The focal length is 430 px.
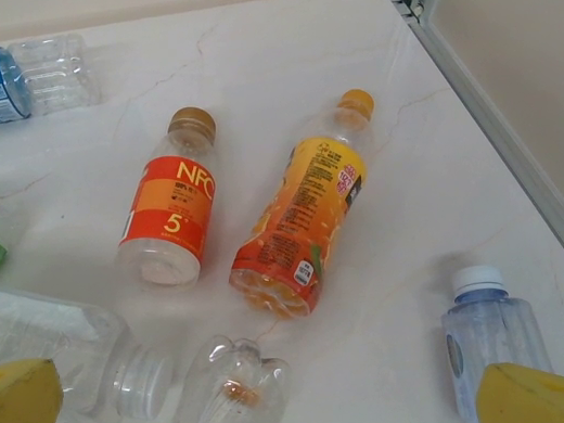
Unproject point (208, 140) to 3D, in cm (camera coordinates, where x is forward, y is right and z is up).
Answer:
(37.2, -6.4, 6.2)

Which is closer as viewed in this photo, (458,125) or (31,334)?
(31,334)

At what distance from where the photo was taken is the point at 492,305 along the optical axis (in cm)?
27.0

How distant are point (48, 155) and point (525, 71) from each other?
0.482m

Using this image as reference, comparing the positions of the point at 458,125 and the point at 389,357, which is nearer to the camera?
the point at 389,357

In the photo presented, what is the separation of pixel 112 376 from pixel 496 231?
0.310m

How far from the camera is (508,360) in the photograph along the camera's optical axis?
0.250m

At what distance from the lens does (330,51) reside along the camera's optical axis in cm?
48.1

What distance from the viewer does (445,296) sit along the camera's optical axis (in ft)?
1.067

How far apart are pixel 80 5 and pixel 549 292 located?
546 mm

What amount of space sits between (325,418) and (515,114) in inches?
15.29

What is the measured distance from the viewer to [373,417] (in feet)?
0.907

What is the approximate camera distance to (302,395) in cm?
28.2

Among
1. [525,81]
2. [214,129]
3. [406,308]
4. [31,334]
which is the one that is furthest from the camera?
[525,81]

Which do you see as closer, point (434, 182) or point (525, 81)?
point (434, 182)

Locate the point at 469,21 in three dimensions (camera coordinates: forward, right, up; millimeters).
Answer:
(522, 221, 225)

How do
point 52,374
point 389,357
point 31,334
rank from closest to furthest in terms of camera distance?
point 52,374
point 31,334
point 389,357

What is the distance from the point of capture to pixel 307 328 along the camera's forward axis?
308 mm

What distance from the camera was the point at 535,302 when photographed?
1.067 feet

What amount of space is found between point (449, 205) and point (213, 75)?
27.0 cm

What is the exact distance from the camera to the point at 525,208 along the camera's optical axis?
0.371 metres

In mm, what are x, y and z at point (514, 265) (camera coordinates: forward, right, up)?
(342, 183, -43)

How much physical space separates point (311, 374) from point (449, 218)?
6.95 inches
